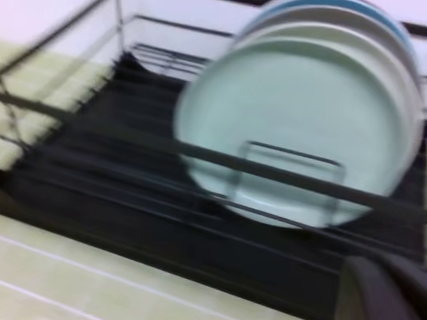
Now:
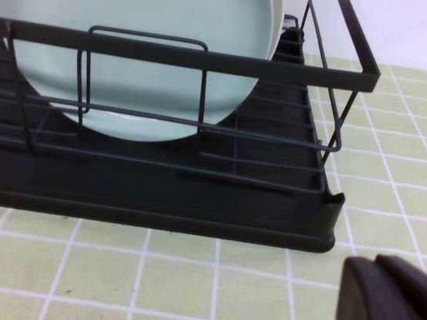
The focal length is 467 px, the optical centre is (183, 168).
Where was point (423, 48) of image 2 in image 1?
out of view
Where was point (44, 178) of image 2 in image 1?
[194, 252]
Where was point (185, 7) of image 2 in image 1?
[326, 123]
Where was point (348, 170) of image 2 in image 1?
out of view
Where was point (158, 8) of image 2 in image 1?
[302, 122]
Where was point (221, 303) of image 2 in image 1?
out of view
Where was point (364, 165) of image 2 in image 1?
out of view
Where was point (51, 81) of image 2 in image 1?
[206, 169]
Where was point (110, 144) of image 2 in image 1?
[247, 226]
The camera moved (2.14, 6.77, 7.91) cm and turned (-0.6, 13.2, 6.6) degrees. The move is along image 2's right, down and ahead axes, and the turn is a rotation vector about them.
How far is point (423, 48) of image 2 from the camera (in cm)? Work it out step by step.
Match in image 1: out of view, so can't triangulate
Depth: about 54.7 cm
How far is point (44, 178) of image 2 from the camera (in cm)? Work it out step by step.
Match in image 1: (194, 252)
Lens distortion: small
Without the rotation = (194, 252) rotated by (0.6, -13.2, -6.6) degrees = (95, 253)
Parallax in y = 253 - 178 = 75 px
Pixels from centre = 253 - 168 = 85 px
Depth = (focal length * move down - pixels from centre * move ahead) / parallax = (467 * 6.77 - 85 * 7.91) / 75 = (3161.59 - 672.35) / 75 = 2489.24 / 75 = 33.2 cm
